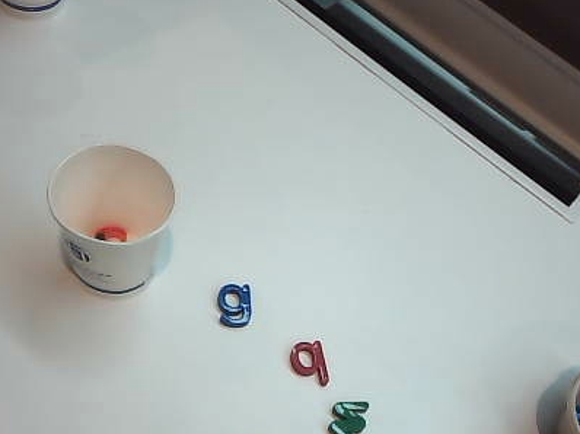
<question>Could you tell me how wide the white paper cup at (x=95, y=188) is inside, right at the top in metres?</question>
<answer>0.07</answer>
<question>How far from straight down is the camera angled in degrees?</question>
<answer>38</answer>
